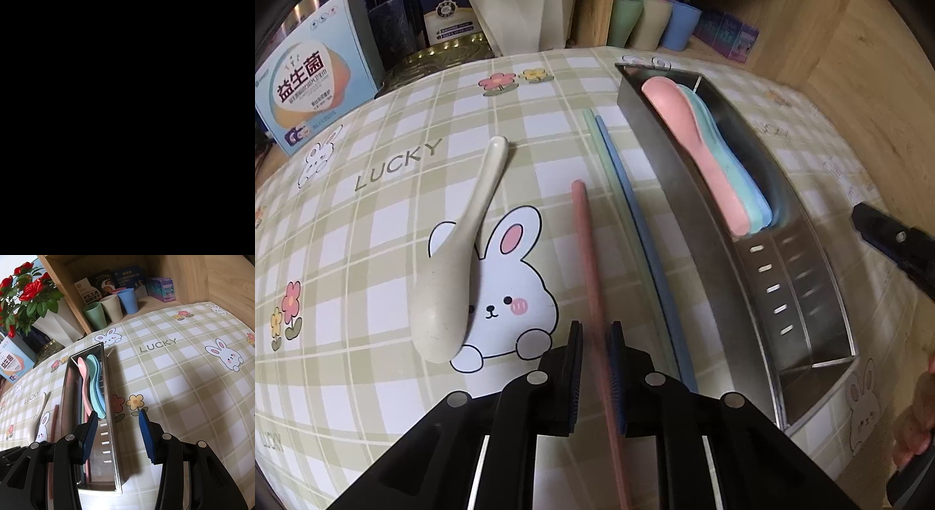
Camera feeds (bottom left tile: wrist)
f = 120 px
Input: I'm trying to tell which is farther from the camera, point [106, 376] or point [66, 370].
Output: Point [66, 370]
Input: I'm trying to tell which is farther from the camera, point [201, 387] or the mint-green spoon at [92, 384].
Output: The mint-green spoon at [92, 384]
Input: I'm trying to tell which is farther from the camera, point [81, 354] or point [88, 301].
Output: Point [88, 301]
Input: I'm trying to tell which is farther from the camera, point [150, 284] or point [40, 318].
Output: Point [150, 284]
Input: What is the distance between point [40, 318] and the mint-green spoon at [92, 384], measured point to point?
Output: 0.312 m
